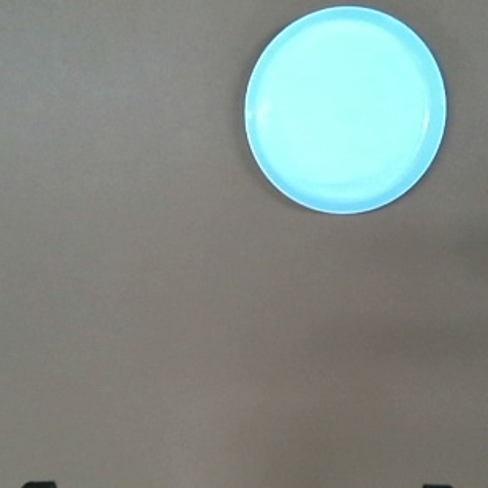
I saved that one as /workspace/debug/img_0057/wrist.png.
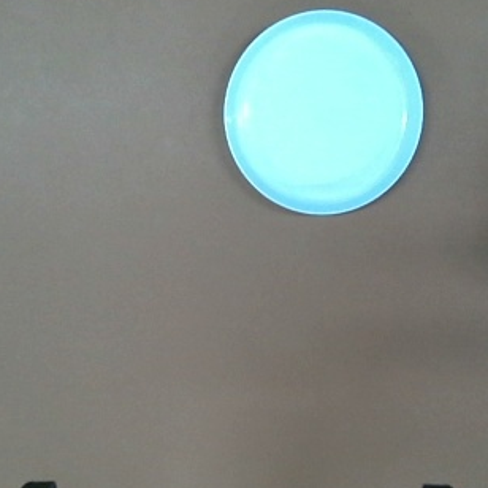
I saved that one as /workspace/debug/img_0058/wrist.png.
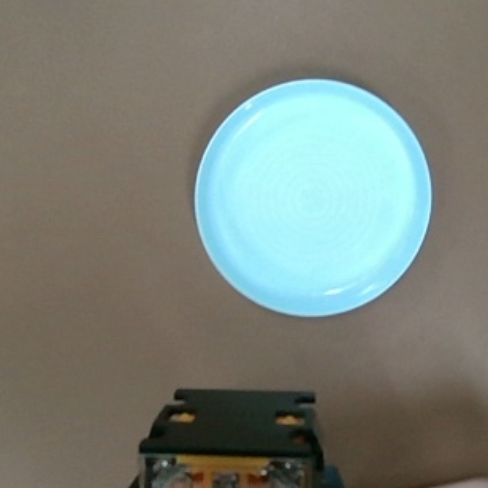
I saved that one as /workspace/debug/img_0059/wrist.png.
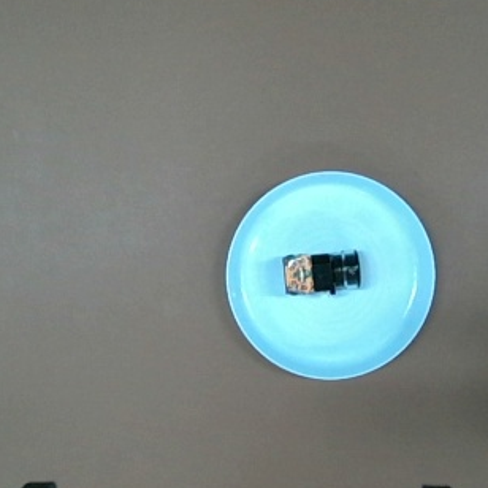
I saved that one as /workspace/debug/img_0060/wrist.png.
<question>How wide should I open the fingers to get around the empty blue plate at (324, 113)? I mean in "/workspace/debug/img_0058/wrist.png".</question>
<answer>Maybe 18.7 centimetres.</answer>
